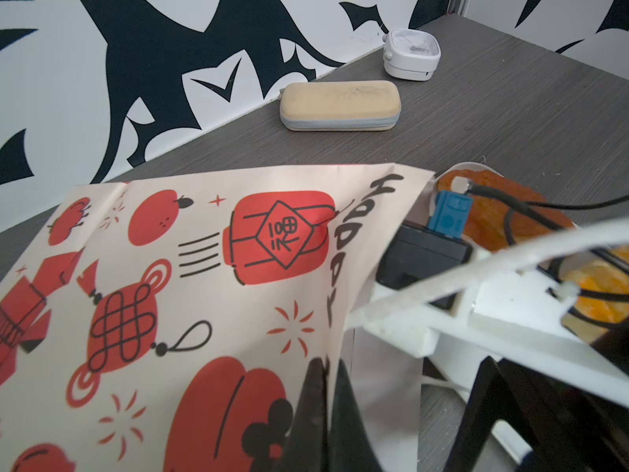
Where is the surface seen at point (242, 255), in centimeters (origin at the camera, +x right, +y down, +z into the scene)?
(-3.8, 0.9, 14.3)

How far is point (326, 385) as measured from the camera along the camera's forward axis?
82 millimetres

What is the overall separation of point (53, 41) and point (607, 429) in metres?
0.511

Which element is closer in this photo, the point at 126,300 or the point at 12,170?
the point at 126,300

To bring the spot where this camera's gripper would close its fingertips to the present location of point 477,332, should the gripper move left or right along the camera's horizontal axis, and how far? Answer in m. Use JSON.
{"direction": "right", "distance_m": 0.055}

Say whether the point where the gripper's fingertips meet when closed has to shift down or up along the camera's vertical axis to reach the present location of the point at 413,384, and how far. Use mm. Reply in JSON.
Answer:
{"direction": "down", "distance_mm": 72}

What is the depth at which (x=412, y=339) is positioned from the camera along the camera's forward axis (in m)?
0.103

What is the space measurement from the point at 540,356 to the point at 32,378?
23.2cm

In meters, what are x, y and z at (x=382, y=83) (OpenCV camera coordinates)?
(0.099, -0.208, 0.373)

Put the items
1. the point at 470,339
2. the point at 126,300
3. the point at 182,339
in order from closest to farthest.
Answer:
the point at 470,339 → the point at 182,339 → the point at 126,300

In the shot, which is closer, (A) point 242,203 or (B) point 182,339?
(B) point 182,339

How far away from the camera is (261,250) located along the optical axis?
0.140 meters

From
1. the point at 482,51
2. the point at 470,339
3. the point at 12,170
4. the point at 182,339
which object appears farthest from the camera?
the point at 482,51

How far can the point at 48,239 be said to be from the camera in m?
0.206

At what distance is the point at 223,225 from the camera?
158mm

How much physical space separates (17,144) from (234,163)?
25.3 centimetres

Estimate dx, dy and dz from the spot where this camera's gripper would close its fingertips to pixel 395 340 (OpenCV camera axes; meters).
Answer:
(0.030, -0.008, 0.010)

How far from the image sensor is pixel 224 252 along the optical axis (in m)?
0.147

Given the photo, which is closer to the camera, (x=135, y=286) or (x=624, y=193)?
(x=135, y=286)

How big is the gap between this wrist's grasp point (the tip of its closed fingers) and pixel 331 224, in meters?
0.065

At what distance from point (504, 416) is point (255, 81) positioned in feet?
1.649

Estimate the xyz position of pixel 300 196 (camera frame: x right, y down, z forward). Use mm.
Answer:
(-8, -22, 149)

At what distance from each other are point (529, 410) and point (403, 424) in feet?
0.453

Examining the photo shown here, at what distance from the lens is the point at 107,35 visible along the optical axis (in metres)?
0.315

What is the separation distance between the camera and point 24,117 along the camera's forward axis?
0.320 m

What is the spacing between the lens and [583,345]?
0.096 metres

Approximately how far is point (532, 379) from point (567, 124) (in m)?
0.441
